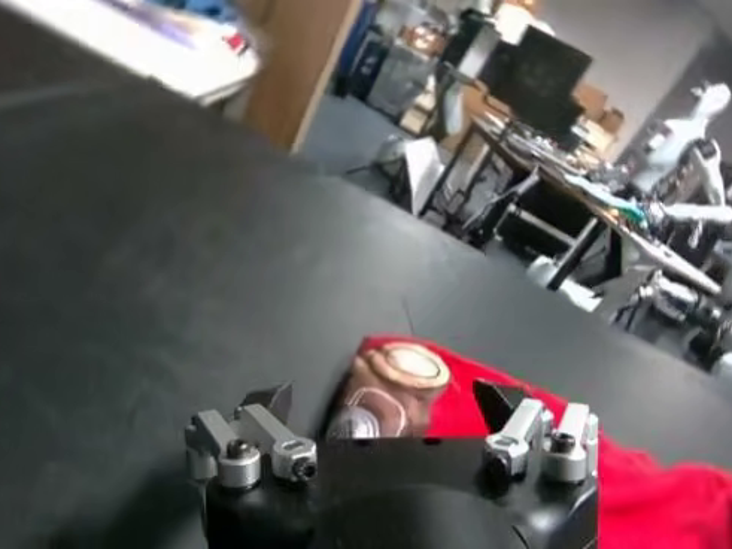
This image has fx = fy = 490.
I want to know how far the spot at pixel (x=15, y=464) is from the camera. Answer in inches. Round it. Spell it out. Six inches
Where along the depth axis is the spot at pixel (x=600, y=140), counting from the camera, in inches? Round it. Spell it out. Two hundred fifty-nine inches
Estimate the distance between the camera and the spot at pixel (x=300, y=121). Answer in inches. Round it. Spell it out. Thirty-nine inches
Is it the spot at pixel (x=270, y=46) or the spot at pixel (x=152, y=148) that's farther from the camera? The spot at pixel (x=270, y=46)
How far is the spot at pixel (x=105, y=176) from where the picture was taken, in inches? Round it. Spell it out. Thirteen inches
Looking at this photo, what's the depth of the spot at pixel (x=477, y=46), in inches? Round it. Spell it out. One hundred ten inches
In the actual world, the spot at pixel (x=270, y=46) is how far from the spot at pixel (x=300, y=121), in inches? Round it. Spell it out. Nine inches
